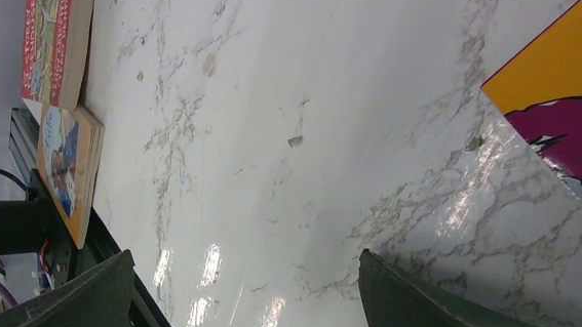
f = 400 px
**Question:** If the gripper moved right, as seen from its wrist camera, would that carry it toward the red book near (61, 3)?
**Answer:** no

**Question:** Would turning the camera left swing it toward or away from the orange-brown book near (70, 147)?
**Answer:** toward

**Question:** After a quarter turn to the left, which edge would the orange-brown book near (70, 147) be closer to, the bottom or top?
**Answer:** bottom

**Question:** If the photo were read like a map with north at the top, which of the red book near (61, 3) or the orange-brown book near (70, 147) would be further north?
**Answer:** the red book

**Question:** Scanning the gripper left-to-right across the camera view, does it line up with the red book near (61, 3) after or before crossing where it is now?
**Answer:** before

